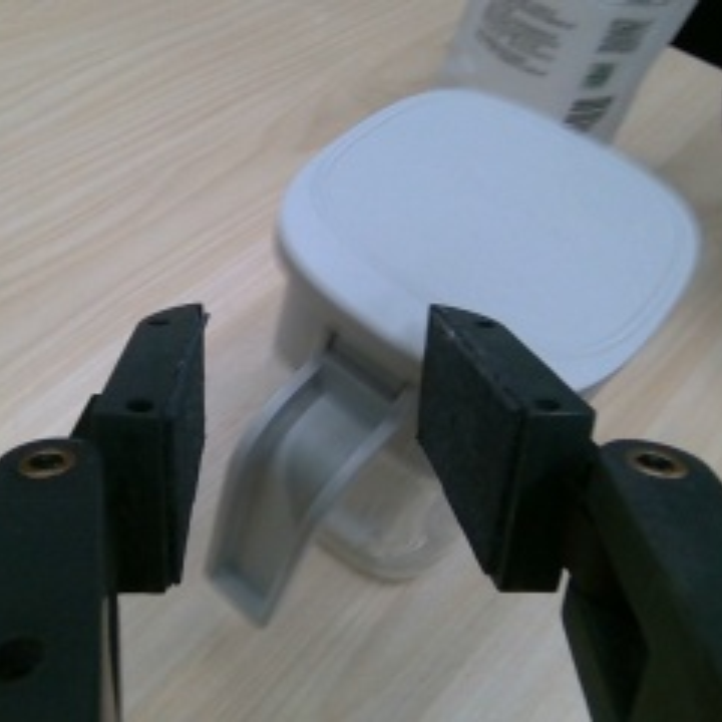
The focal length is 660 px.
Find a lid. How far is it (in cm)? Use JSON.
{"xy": [461, 206], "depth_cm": 13.8}
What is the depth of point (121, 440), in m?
0.079
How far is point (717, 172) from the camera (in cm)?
36.7
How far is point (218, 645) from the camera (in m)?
0.186
